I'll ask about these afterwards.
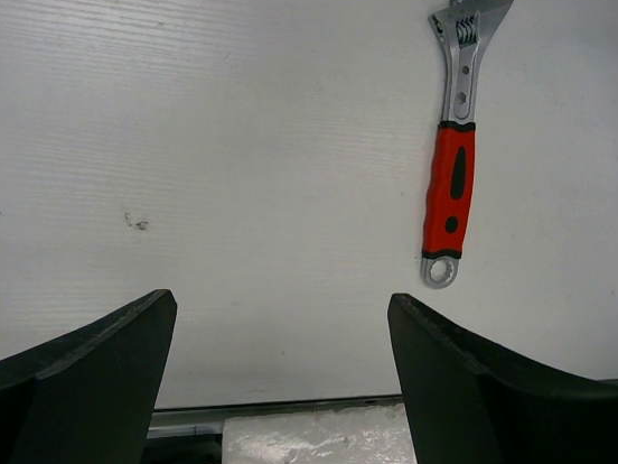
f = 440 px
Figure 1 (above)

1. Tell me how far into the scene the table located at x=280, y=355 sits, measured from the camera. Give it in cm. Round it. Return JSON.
{"result_cm": 34}
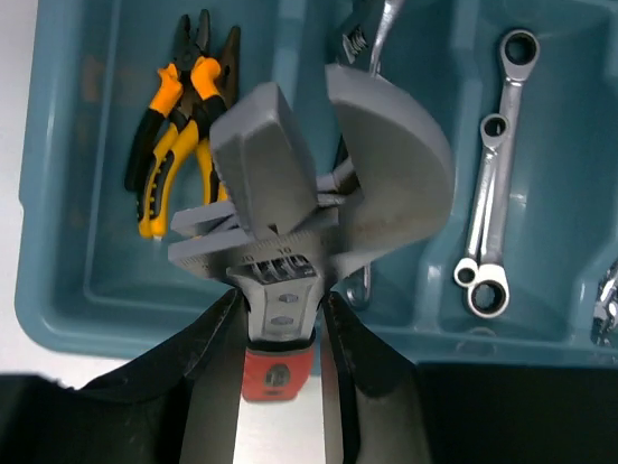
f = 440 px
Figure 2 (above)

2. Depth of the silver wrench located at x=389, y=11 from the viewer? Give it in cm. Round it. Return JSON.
{"result_cm": 29}
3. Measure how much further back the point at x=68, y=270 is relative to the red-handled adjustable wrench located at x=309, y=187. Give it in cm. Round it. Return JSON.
{"result_cm": 16}
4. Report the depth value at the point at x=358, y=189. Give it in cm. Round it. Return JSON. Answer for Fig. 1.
{"result_cm": 34}
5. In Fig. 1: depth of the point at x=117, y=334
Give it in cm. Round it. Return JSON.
{"result_cm": 10}
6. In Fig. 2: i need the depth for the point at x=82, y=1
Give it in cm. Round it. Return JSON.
{"result_cm": 25}
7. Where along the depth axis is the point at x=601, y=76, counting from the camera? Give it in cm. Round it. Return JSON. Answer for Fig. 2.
{"result_cm": 33}
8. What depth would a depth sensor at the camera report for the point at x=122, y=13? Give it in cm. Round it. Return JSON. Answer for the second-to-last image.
{"result_cm": 27}
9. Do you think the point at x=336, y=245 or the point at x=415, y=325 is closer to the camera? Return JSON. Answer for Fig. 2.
{"result": "point at x=336, y=245"}
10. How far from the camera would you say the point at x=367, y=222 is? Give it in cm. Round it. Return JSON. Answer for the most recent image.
{"result_cm": 10}
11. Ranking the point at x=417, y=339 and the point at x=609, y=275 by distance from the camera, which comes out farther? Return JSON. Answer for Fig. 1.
{"result": "point at x=609, y=275"}
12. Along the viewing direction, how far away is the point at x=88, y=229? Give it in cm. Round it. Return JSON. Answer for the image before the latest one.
{"result_cm": 28}
